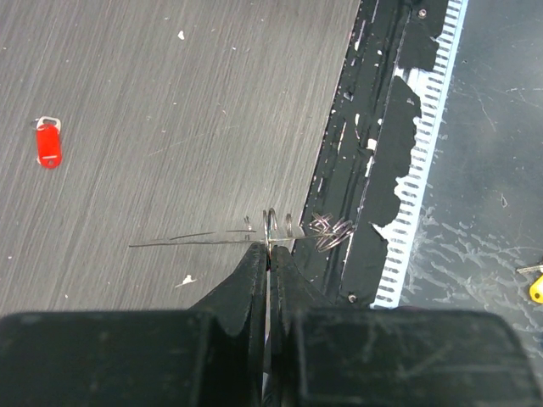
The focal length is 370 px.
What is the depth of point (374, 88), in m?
0.431
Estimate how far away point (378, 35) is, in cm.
43.9
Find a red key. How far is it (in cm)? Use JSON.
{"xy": [48, 129], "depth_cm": 39.8}
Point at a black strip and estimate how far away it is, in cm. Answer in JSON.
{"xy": [390, 38], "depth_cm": 44.0}
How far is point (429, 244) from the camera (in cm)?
41.1
